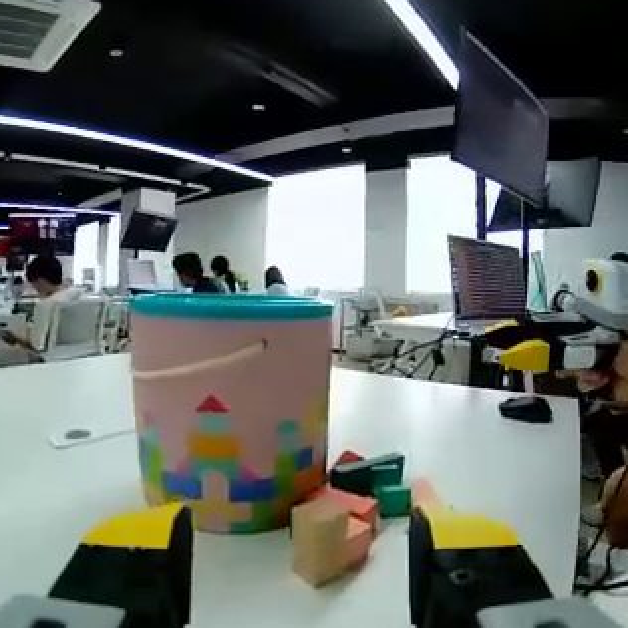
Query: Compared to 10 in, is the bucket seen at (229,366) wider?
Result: no
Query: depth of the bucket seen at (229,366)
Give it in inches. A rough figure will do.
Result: 13 in
